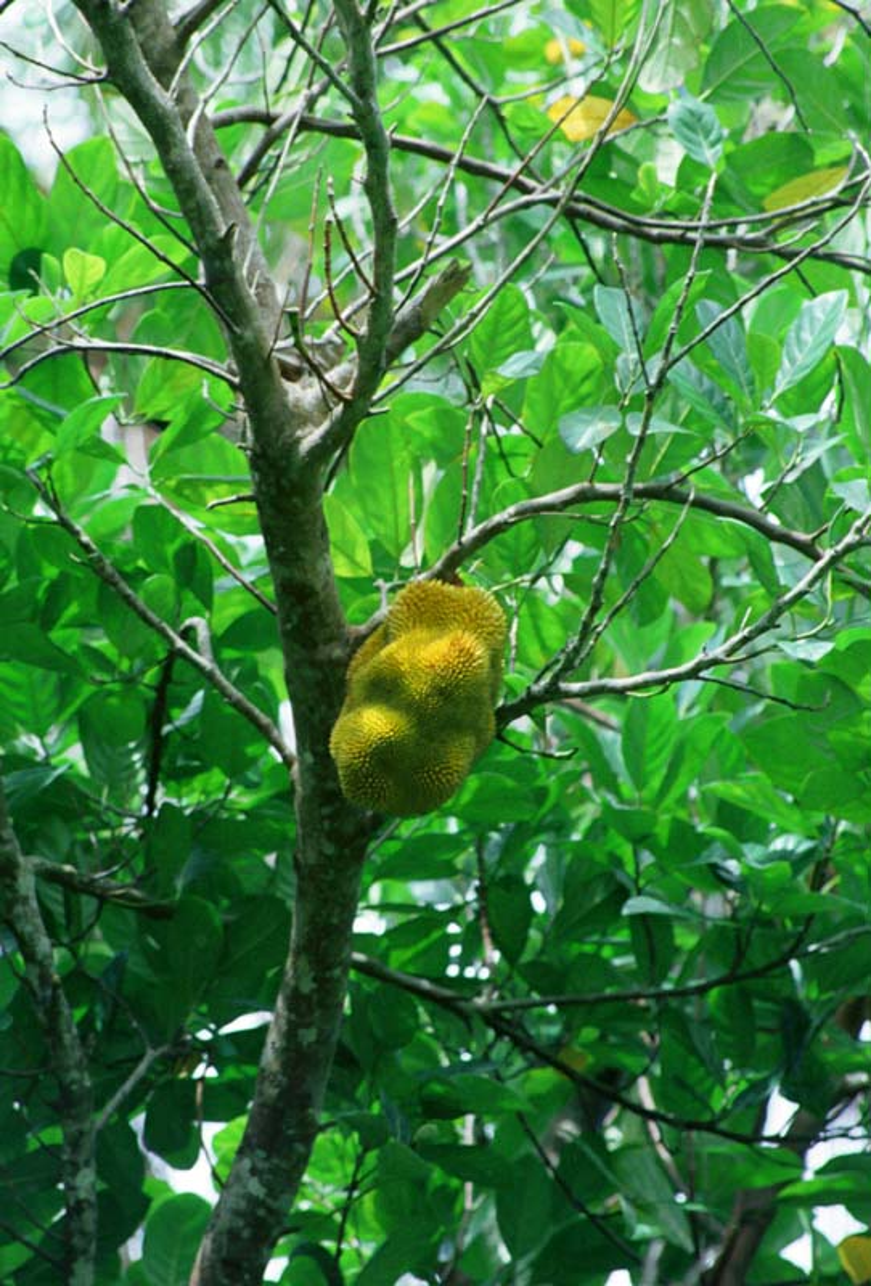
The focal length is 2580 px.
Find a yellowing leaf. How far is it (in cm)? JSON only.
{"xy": [587, 116], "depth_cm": 453.5}
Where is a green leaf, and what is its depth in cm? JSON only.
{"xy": [810, 338], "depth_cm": 351.5}
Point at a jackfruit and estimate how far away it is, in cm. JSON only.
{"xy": [420, 700], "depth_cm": 313.1}
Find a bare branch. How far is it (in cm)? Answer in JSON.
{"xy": [163, 627], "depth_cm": 348.6}
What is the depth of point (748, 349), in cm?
352.6
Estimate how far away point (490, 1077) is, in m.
3.94
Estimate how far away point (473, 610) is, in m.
3.24
